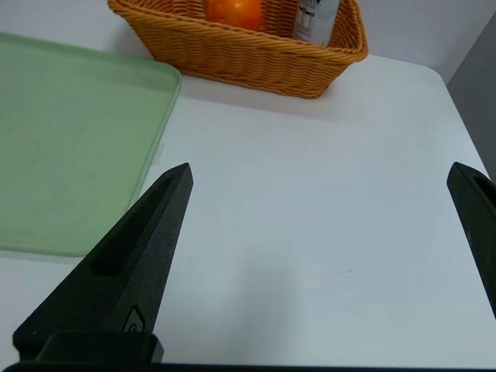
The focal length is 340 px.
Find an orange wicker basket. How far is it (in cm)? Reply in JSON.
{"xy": [219, 52], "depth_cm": 38.7}
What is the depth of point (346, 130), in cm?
42.7
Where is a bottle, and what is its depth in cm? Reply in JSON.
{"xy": [313, 31], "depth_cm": 42.2}
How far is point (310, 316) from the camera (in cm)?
26.8
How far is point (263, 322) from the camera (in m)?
0.258
